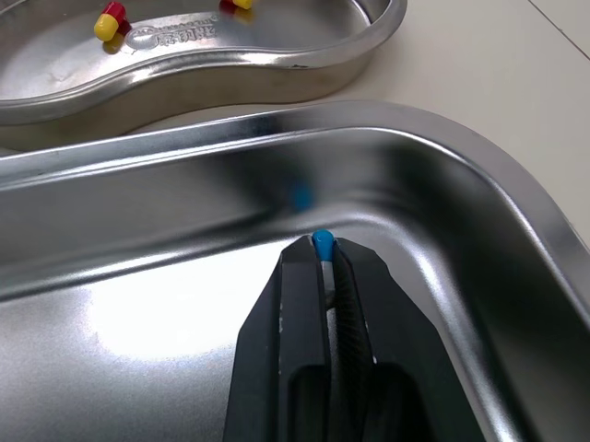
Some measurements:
[request] From the camera's point of view, is point 112,114 or point 566,268 farther away? Reply in plain English.
[reply] Given point 566,268 and point 112,114, the farther one from the lens is point 112,114.
[request] Given point 251,93 and the blue-white capsule near 322,243, return the one closer to the camera. Reply in plain English.
[reply] Depth-wise, of point 251,93 and the blue-white capsule near 322,243, the nearer is the blue-white capsule near 322,243.
[request] Which has more distance from the camera: point 340,291 or point 59,21? Reply in plain English.
[reply] Of the two, point 59,21 and point 340,291, the farther is point 59,21.
[request] What's the camera depth reading for point 159,346? Use meters. Reply in plain English.
[reply] Point 159,346 sits 0.10 m from the camera.
[request] Give me the direct distance from point 112,114 to the blue-white capsule near 322,243. Use meters. Reply in plain English.
[reply] Measured in 3D, the distance from point 112,114 to the blue-white capsule near 322,243 is 0.08 m.
[request] Point 178,142 is how far from the camera? Use meters. Reply in plain English.
[reply] The estimated depth of point 178,142 from the camera is 0.10 m.
